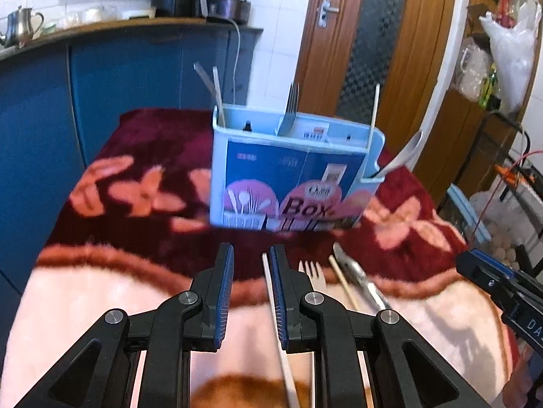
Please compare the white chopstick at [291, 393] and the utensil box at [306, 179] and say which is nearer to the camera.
The white chopstick.
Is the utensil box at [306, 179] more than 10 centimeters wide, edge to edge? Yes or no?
Yes.
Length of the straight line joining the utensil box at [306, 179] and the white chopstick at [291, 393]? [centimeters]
18.0 centimeters.
